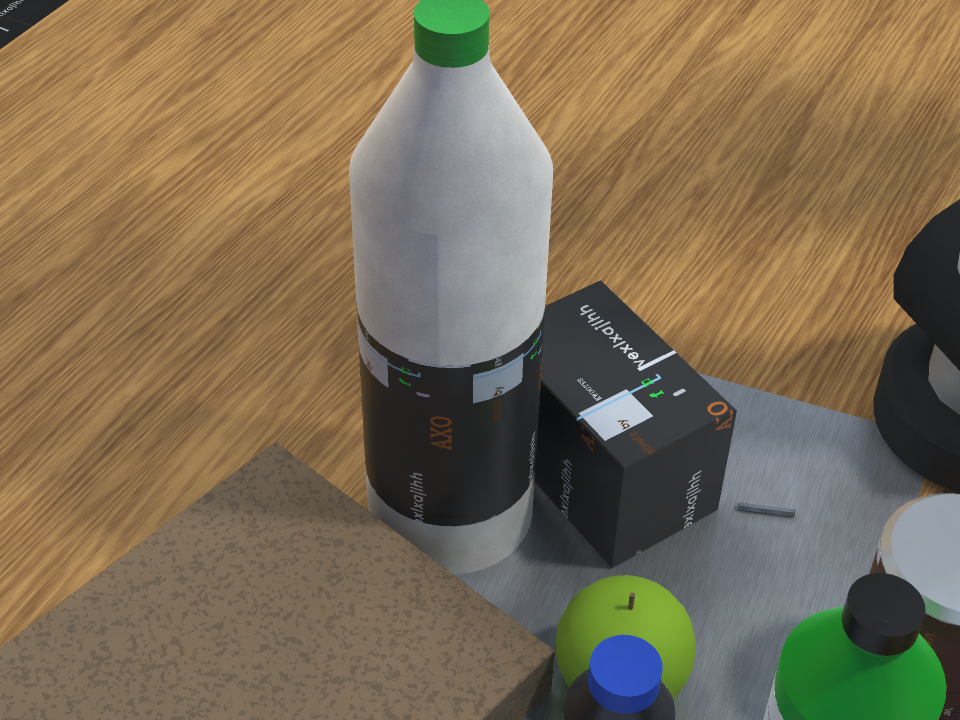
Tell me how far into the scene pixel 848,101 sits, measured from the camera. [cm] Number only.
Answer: 111.4
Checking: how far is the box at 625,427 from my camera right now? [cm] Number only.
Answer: 79.0
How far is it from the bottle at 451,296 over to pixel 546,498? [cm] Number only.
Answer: 21.0
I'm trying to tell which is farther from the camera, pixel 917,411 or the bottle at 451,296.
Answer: pixel 917,411
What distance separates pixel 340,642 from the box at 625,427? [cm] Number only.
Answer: 17.4
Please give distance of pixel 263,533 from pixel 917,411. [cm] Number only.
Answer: 35.5
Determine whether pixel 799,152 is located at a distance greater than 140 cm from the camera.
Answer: nope
